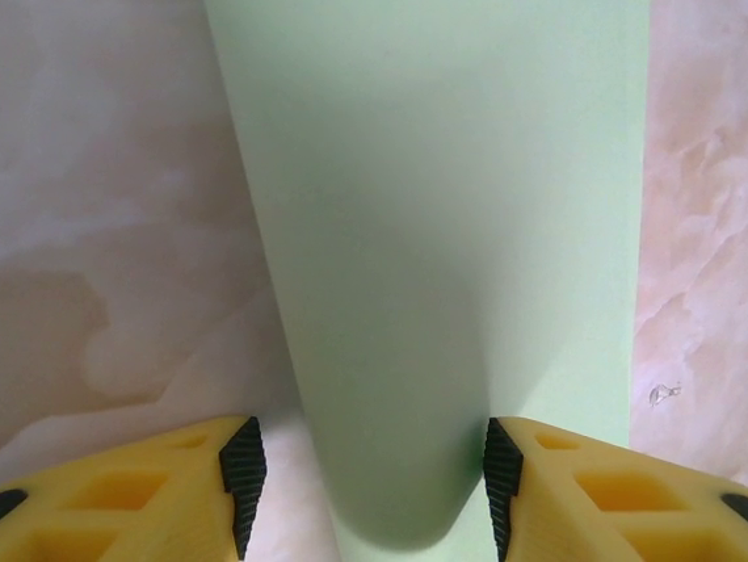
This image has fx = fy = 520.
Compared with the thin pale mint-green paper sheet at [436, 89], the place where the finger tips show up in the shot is lower.
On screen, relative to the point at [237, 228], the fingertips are lower.
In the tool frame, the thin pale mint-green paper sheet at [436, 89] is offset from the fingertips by 1.1 cm right, 5.8 cm up and 2.5 cm forward.
